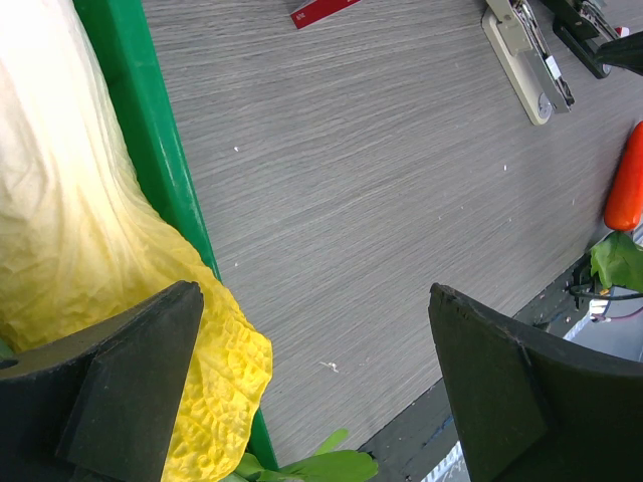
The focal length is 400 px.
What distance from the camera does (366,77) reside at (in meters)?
0.292

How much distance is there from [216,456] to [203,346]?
4.1 cm

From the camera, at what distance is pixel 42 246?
126 millimetres

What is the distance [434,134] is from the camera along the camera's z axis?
13.61 inches

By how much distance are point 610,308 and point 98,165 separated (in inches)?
32.22

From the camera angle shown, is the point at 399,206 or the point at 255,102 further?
the point at 399,206

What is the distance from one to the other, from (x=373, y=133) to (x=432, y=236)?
0.394 feet

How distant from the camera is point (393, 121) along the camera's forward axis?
0.315 metres

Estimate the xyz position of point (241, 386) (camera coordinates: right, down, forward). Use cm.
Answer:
(-3.4, 6.0, 16.6)

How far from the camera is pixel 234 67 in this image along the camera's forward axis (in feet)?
0.768

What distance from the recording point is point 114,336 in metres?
0.090

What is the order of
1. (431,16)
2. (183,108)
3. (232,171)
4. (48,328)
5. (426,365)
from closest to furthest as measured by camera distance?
(48,328) → (183,108) → (232,171) → (431,16) → (426,365)

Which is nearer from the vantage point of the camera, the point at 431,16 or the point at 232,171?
the point at 232,171

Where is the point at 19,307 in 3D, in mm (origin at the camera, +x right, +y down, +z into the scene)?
(-96, 21, 124)

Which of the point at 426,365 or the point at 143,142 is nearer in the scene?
the point at 143,142

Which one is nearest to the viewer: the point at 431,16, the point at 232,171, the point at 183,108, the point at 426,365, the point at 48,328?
the point at 48,328

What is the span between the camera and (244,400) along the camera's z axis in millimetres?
165

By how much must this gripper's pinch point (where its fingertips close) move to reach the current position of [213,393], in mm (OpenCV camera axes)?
(-40, 41, 5)

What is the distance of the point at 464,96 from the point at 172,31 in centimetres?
26.0

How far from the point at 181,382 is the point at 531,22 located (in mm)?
408

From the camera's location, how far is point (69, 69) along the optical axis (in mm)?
133

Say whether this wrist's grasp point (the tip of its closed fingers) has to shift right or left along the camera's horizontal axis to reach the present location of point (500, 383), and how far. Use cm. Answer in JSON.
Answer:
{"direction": "right", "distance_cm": 4.5}

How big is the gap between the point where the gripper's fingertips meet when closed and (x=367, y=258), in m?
0.181

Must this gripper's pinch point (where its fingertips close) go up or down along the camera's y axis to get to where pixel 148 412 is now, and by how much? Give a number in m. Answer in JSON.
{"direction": "down", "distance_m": 0.026}

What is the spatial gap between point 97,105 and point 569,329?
2.212ft

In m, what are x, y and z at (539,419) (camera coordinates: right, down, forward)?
(0.042, 0.034, 0.076)

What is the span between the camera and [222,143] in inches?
9.38
